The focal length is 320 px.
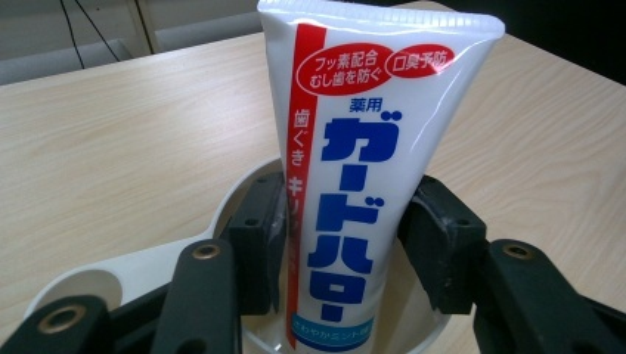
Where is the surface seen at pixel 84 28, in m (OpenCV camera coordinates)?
(-0.781, -0.509, 1.087)

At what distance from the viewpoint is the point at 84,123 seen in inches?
10.39

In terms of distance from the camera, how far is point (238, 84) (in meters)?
0.318

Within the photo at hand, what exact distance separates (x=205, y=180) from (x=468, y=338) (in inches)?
7.63

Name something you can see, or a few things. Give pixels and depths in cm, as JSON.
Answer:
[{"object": "toothpaste tube", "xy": [369, 170], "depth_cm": 7.9}]

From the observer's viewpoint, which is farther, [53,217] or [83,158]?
[83,158]

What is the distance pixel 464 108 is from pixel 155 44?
1315mm

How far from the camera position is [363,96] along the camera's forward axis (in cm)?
7.2

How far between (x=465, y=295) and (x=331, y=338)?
0.042 meters

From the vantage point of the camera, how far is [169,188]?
0.744ft

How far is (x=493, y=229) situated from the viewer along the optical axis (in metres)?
0.223

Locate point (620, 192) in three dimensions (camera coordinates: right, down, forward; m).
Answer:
(0.249, 0.012, 0.258)

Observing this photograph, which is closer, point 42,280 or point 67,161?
point 42,280

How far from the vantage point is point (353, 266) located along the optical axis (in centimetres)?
8.7

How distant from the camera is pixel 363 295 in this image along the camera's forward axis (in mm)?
90

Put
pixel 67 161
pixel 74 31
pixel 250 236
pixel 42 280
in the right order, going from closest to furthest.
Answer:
pixel 250 236, pixel 42 280, pixel 67 161, pixel 74 31

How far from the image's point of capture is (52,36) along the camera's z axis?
1.046 meters
